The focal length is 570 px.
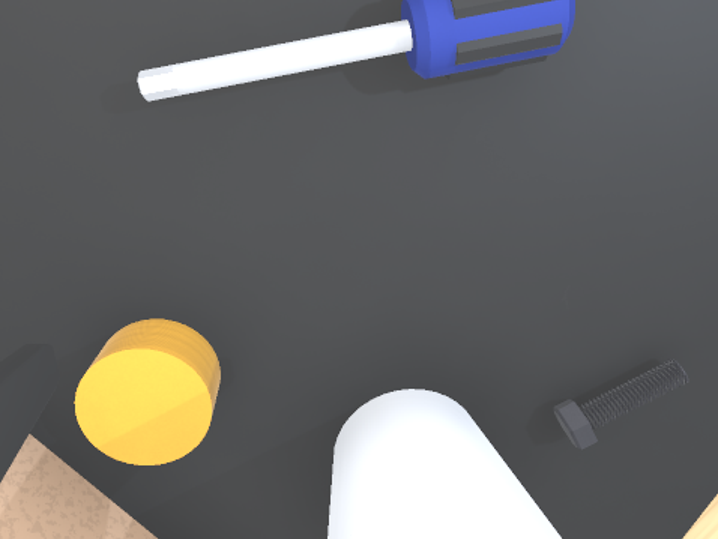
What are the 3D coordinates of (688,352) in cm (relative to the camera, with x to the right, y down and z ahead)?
(12.4, 3.1, 22.0)

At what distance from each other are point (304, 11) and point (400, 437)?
0.439ft

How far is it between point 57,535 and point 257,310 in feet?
0.32

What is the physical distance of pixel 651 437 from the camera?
23.2cm

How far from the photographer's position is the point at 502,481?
0.16 m

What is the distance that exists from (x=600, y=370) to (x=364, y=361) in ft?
0.29

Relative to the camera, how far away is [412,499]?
0.499 ft

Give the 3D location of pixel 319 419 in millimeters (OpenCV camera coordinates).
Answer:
(-15, 56, 213)

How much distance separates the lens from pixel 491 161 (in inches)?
7.38

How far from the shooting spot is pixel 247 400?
0.679 ft

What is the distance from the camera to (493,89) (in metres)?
0.18

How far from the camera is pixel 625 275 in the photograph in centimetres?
20.7

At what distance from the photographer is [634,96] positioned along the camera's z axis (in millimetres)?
185

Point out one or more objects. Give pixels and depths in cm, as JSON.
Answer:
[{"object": "bolt", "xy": [618, 403], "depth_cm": 21.1}, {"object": "cylinder", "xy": [149, 392], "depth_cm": 17.8}, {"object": "cup", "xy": [439, 518], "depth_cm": 14.2}, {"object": "screwdriver", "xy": [431, 32], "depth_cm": 14.7}]
